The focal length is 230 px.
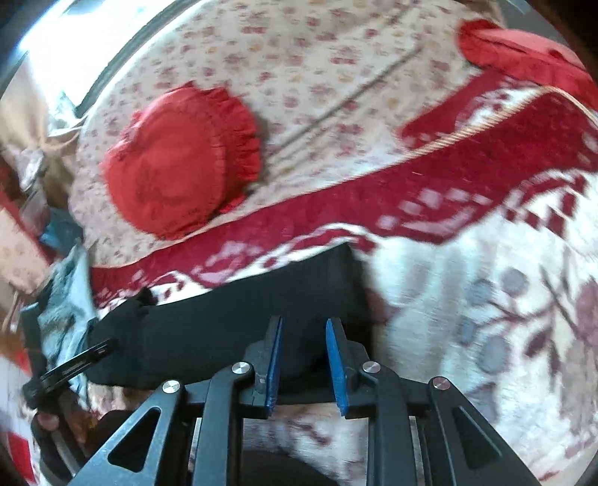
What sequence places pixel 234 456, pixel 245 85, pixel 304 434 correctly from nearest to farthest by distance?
pixel 234 456 < pixel 304 434 < pixel 245 85

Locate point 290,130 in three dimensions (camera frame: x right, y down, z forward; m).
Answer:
(-0.021, -0.267, 0.401)

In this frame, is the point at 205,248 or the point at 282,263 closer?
the point at 282,263

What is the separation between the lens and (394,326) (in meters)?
0.166

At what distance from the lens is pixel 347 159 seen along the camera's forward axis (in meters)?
0.409

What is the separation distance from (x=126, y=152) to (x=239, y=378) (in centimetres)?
51.6

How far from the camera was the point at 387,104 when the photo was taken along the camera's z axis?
0.343m

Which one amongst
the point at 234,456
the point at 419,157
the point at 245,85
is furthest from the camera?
the point at 245,85

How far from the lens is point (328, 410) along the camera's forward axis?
0.494ft

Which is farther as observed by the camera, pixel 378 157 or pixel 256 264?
pixel 378 157

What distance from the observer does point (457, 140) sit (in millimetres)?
210

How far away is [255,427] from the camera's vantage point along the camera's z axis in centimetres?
16.0

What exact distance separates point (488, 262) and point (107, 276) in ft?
2.746

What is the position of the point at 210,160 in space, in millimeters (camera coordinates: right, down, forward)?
(-168, -195, 375)

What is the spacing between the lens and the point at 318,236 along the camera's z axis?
251 mm

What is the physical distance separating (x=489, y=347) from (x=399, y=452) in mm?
134

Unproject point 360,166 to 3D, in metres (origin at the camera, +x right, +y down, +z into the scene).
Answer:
(0.103, -0.172, 0.365)

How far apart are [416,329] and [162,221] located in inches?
20.46

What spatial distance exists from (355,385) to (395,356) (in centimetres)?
10.3

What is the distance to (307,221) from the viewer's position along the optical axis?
0.901 ft

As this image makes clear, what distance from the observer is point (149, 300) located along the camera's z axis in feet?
1.000

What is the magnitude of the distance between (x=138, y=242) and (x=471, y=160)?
2.746 feet

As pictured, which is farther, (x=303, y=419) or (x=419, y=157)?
(x=419, y=157)
